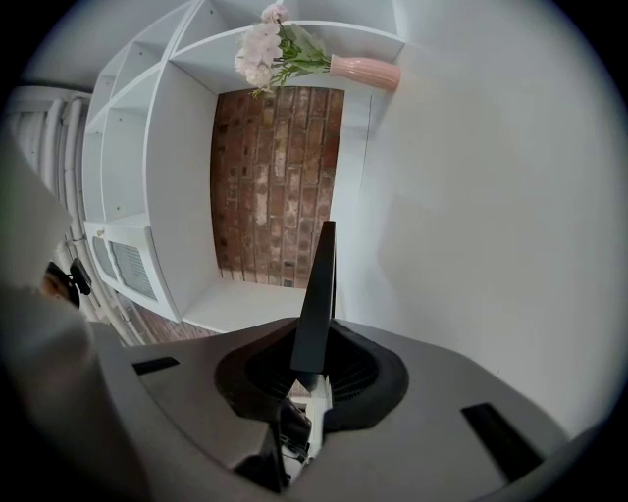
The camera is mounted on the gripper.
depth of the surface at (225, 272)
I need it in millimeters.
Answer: ~639mm.
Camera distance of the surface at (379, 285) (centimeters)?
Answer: ~26.1cm.
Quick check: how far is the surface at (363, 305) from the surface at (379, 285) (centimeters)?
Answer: ~8.5cm.
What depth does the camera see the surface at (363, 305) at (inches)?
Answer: ~12.6in.
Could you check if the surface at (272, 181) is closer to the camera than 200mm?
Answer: No.
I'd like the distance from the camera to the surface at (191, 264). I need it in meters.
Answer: ~0.399m.
